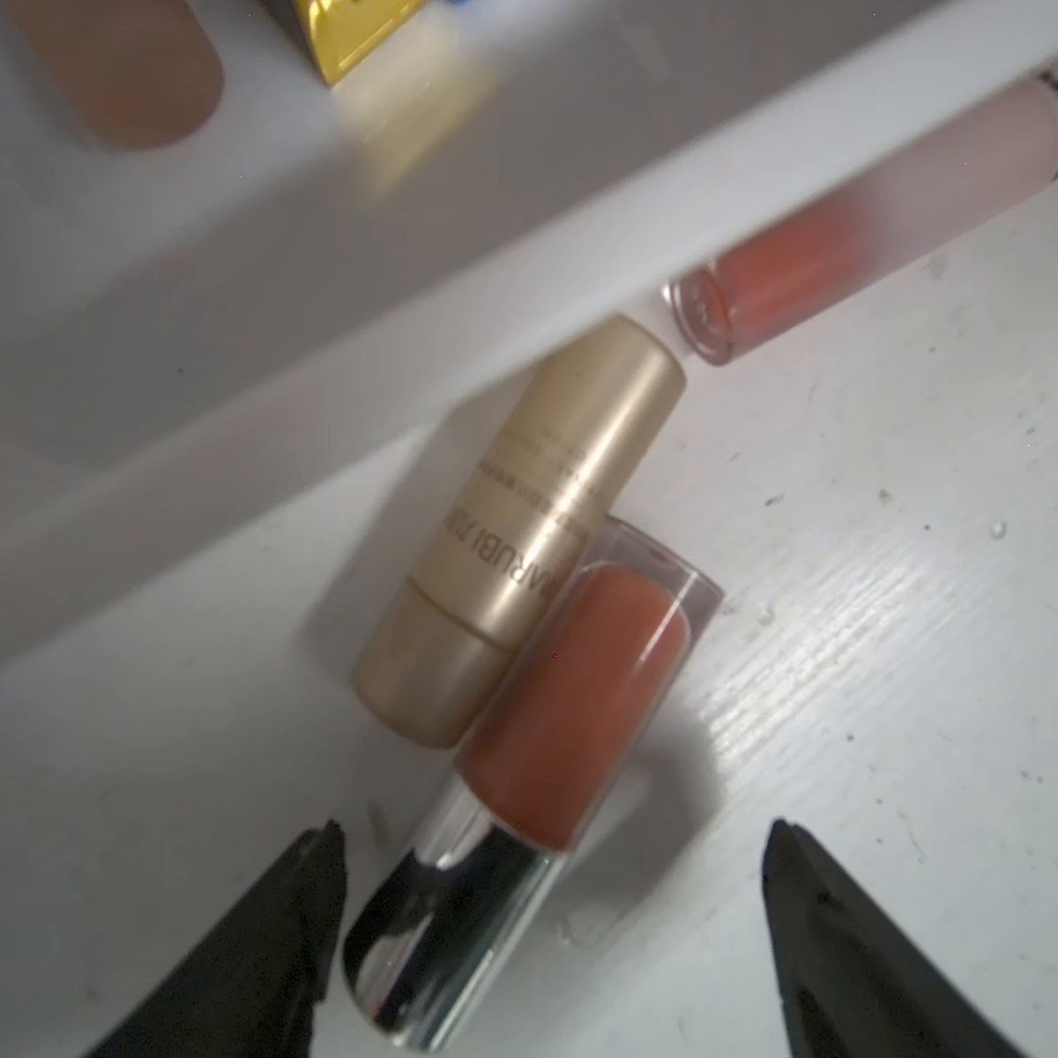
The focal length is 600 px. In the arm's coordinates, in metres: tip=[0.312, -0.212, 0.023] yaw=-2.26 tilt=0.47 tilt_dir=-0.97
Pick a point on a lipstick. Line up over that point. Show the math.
Lipstick: pixel (433, 938)
Spot straight below the gripper: (555, 853)
Error right in the picture: about -0.019 m
Error up in the picture: about -0.007 m
Picture right, in the arm's axes = (cos(yaw), sin(yaw)) = (cos(-2.26), sin(-2.26)) = (-0.636, -0.772)
Picture up, in the arm's axes = (-sin(yaw), cos(yaw)) = (0.772, -0.636)
Move = error right * picture right + error up * picture up = -0.019 * (-0.636, -0.772) + (-0.007) * (0.772, -0.636) = (0.007, 0.019) m
Target = tip + move = (0.312, -0.212) + (0.007, 0.019) = (0.319, -0.193) m
Length of the move = sqrt(0.007^2 + 0.019^2) = 0.02025 m
Already lined up (within 0.02 m)? 0.02025 >= 0.02, so no
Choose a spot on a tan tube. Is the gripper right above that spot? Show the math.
Tan tube: pixel (597, 402)
Spot straight below the gripper: (555, 853)
Error right in the picture: about 0.005 m
Error up in the picture: about 0.066 m
Picture right, in the arm's axes = (cos(yaw), sin(yaw)) = (cos(-2.26), sin(-2.26)) = (-0.636, -0.772)
Picture up, in the arm's axes = (-sin(yaw), cos(yaw)) = (0.772, -0.636)
Move = error right * picture right + error up * picture up = 0.005 * (-0.636, -0.772) + 0.066 * (0.772, -0.636) = (0.048, -0.046) m
Target = tip + move = (0.312, -0.212) + (0.048, -0.046) = (0.360, -0.258) m
Length of the move = sqrt(0.048^2 + (-0.046)^2) = 0.066 m
Lined up (within 0.02 m)? 0.066 >= 0.02, so no
